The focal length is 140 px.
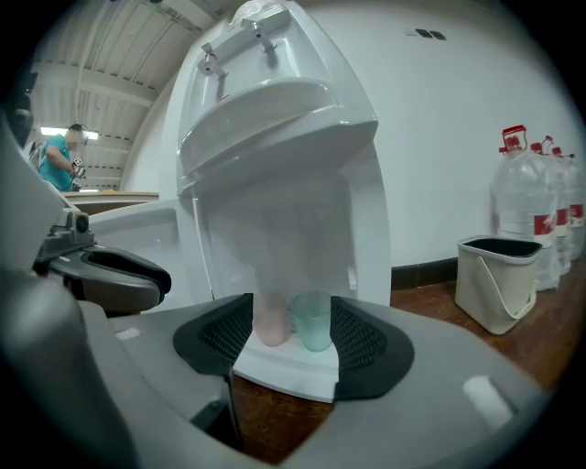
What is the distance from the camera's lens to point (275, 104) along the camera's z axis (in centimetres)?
10.2

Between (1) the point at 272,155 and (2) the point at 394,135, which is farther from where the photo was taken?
(2) the point at 394,135

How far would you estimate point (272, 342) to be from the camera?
226mm

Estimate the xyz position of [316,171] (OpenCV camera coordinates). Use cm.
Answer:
(2.9, -7.1, 15.7)

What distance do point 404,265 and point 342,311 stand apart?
0.543 m

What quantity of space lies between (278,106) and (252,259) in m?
0.298

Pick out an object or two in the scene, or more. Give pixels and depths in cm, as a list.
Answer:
- pink cup [271,321]: 21.5 cm

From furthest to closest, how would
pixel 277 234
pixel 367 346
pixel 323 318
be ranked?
pixel 277 234, pixel 323 318, pixel 367 346

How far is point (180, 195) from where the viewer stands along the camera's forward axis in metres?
0.194

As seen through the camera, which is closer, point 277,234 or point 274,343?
point 274,343

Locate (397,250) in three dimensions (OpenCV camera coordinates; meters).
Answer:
(0.397, 0.076, 0.442)

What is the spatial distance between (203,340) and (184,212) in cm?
23.9

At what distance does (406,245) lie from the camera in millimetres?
429

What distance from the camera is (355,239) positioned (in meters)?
0.147

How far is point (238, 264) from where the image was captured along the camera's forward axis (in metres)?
0.280

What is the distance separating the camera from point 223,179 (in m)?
0.175

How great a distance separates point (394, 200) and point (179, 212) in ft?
2.030

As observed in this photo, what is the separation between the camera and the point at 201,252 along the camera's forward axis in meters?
0.225
